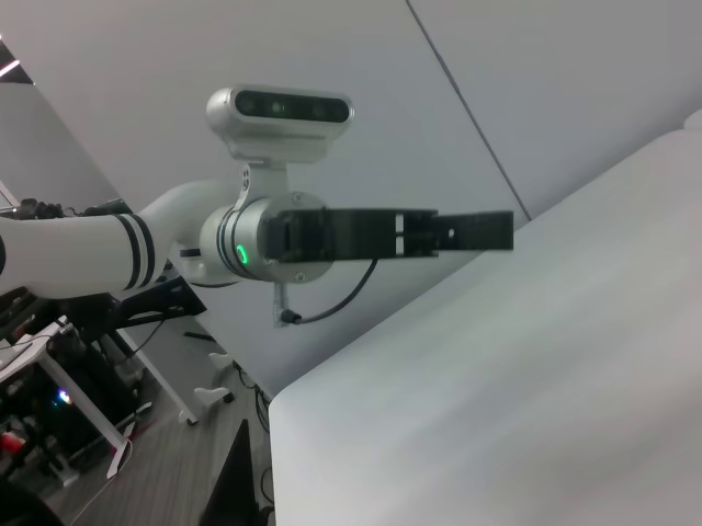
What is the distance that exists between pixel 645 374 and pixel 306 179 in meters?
0.45

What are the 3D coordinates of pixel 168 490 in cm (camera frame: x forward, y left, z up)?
(250.3, 70.6, -83.6)

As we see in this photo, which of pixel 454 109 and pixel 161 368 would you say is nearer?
pixel 454 109

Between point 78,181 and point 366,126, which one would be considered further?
point 78,181

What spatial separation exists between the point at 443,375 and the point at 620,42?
1.592 ft

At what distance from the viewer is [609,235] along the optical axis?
671 mm

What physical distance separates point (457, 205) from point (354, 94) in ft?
0.61

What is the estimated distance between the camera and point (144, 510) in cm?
248.2

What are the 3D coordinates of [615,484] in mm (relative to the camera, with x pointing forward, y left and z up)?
(395, -152, -128)

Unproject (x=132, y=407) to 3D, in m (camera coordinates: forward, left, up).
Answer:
(3.331, 1.121, -0.698)

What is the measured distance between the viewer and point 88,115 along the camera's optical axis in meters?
0.71

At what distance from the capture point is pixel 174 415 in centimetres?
319.2

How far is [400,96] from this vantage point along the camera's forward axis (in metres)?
0.78

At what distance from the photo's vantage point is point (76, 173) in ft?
7.84

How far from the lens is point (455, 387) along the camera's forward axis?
58.9 centimetres

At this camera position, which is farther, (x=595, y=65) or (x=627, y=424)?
(x=595, y=65)

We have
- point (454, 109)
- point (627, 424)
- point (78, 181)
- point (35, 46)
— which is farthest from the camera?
point (78, 181)

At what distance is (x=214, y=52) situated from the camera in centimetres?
72.5

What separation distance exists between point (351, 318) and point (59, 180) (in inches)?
73.99

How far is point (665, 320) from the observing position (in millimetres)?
503

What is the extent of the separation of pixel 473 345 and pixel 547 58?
384 millimetres

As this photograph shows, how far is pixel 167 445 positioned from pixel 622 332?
106.86 inches

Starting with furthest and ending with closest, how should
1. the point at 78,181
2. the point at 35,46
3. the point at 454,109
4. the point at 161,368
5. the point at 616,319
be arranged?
1. the point at 161,368
2. the point at 78,181
3. the point at 454,109
4. the point at 35,46
5. the point at 616,319
